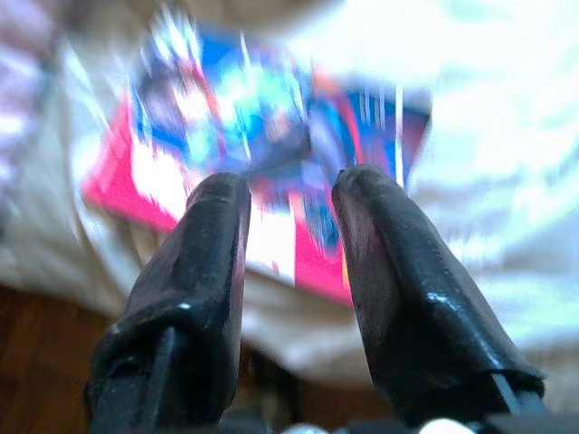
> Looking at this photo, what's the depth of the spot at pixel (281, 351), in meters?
About 0.270m from the camera.
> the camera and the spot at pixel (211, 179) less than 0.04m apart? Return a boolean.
false
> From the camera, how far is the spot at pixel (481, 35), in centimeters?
The depth is 26.2cm.
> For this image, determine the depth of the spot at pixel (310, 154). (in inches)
Approximately 9.9in.
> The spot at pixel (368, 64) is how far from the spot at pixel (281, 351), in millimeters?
approx 219mm
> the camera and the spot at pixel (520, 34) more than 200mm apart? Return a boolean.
true
